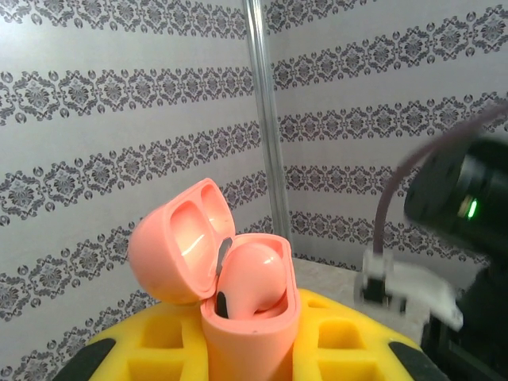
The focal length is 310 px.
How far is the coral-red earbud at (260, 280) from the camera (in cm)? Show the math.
True size: about 1.5 cm
Edge pixels: (217, 280), (286, 280)
Size in pixels = 286 - 217 = 69 px
Distance = focal length * true size / size in pixels = 310 * 1.5 / 69 = 6.7 cm
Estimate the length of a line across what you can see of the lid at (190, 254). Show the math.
True size: about 2.2 cm
Edge pixels: (160, 206), (214, 291)
Size in pixels = sqrt((214 - 160)^2 + (291 - 206)^2) = 101 px
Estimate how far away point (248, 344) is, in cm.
5.7
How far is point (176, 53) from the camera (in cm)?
63.2
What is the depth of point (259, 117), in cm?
83.3
